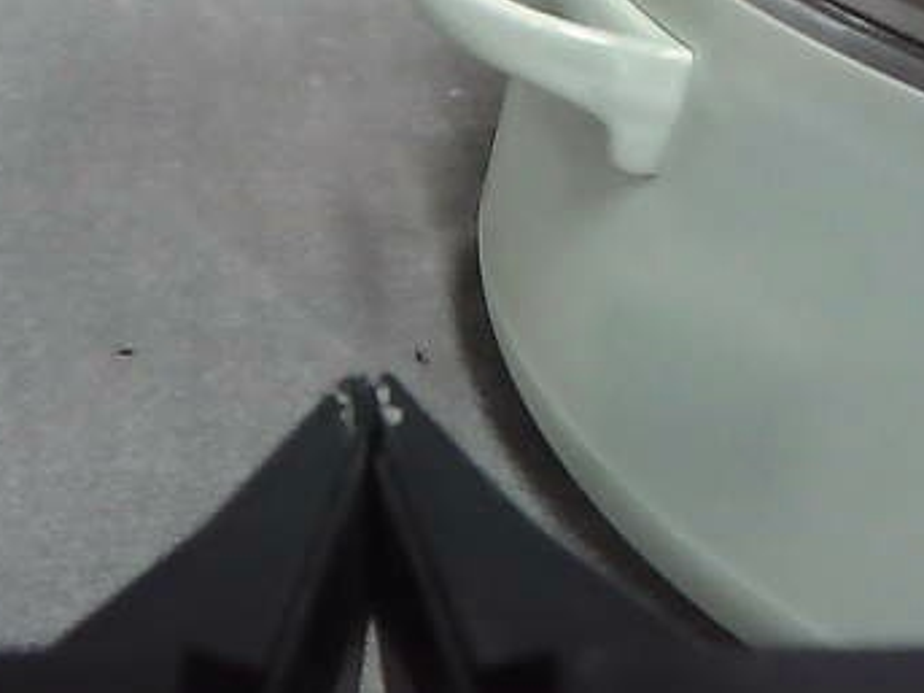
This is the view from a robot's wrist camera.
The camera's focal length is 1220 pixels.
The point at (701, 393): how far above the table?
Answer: about 2.5 in
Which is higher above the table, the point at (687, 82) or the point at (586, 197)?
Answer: the point at (687, 82)
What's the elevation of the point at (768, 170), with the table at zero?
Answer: about 4.3 in
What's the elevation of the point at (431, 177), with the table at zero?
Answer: about 0.0 in
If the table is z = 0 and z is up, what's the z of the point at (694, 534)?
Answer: about 1.4 in
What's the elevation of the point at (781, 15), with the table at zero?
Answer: about 5.2 in
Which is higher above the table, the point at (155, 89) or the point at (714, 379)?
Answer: the point at (714, 379)
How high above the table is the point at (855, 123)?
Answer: about 4.9 in
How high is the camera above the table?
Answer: about 8.4 in
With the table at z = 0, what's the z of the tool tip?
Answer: about 4.5 in
